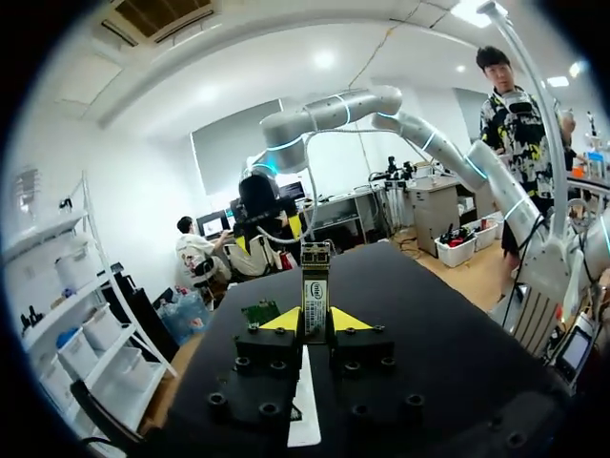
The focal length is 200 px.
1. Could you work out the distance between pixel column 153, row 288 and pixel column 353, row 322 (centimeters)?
267.6 centimeters
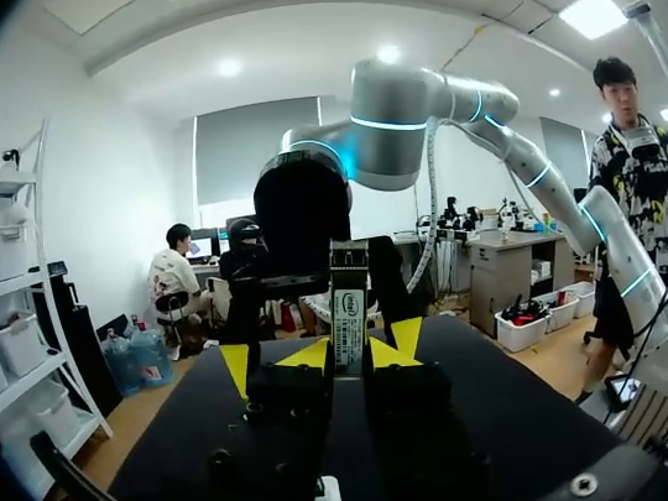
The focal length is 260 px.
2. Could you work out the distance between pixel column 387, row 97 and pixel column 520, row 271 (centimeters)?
196.1 centimeters
